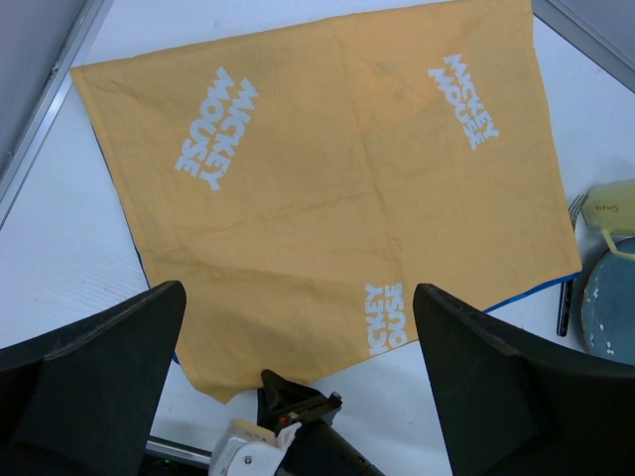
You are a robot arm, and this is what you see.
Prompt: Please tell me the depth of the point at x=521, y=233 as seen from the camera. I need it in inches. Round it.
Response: ~22 inches

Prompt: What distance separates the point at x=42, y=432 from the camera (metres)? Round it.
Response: ~0.07 metres

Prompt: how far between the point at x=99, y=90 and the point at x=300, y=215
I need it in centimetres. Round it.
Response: ~25 centimetres

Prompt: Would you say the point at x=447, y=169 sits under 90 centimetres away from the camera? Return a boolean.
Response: true

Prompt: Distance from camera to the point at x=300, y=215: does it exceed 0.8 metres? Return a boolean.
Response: false

